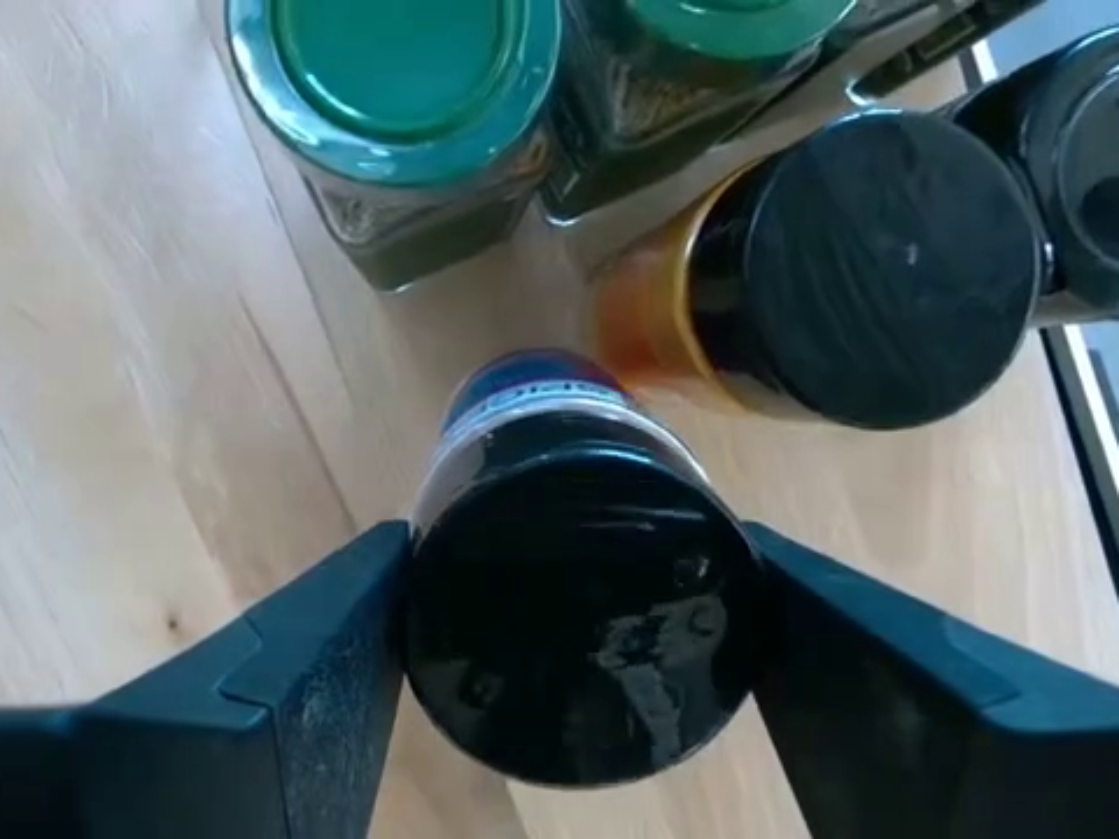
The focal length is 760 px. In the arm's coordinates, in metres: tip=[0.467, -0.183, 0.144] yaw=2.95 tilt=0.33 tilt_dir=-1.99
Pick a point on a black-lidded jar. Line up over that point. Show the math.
Black-lidded jar: at (579, 593)
Going straight down, the gripper lands at: (576, 556)
Error right in the image ≈ -0.003 m
Error up in the image ≈ 0.000 m
Image right, in the arm's axes = (cos(yaw), sin(yaw)) = (cos(2.95), sin(2.95)) = (-0.982, 0.190)
Image up, in the arm's axes = (-sin(yaw), cos(yaw)) = (-0.190, -0.982)
Move = error right * image right + error up * image up = -0.003 * (-0.982, 0.190) + 0.000 * (-0.190, -0.982) = (0.003, -0.001) m
New position = tip + move = (0.467, -0.183) + (0.003, -0.001) = (0.470, -0.184) m
Length of the move = sqrt(0.003^2 + (-0.001)^2) = 0.003 m
Lined up to begin with (within 0.02 m)? 0.003 < 0.02, so yes
